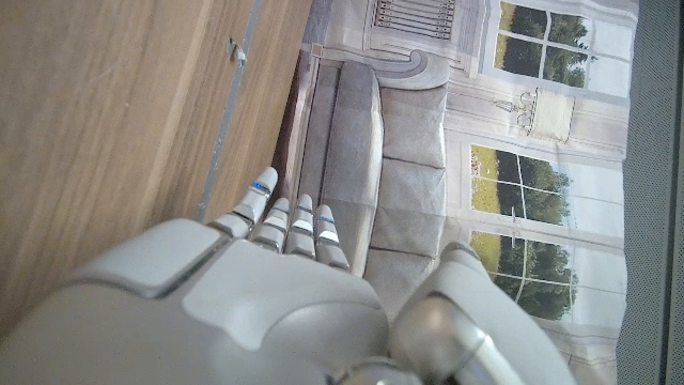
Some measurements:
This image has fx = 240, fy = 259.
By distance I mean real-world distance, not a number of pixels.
Going straight from the point at [138, 119] to the point at [321, 162] covers 379 millimeters.
The point at [138, 119] lies at roughly 139 millimeters from the camera.
Seen from the camera, the point at [599, 282] lies at a depth of 544 millimeters.
By my estimate, the point at [561, 55] is 592 millimeters from the camera.
